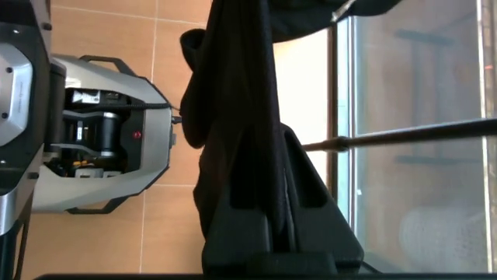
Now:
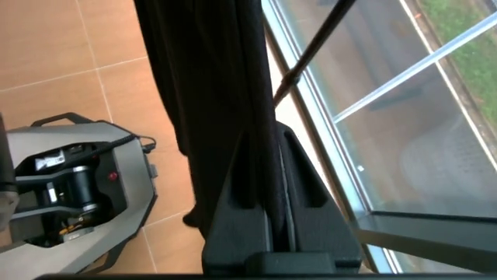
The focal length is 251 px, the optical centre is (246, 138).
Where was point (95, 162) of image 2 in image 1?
[125, 114]
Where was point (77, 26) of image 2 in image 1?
out of view
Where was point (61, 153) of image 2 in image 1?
[98, 94]
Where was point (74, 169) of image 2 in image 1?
[105, 114]
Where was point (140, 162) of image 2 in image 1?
[165, 131]
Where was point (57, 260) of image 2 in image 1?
[64, 191]
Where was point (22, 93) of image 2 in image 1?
[81, 17]
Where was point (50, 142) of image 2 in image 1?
[93, 82]
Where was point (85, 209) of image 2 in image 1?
[102, 154]
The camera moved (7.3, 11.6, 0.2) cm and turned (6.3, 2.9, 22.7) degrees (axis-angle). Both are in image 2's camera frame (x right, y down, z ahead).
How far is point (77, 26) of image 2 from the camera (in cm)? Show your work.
Match in image 1: out of view, so can't triangulate
Depth by eye ≈ 123.2 cm
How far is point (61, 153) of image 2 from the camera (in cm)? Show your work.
Match in image 1: (98, 94)
Lens distortion: small
With the camera's turn undone = (98, 94) rotated by (-6.3, -2.9, -22.7) degrees = (80, 185)
Parallax in y = 185 − 153 = 32 px
Pixels from centre = 185 − 138 = 47 px
Depth = (focal length × move down − pixels from centre × move ahead) / parallax = (251 × 11.6 − 47 × 0.2) / 32 = (2911.6 − 9.4) / 32 = 2902.2 / 32 = 90.7 cm
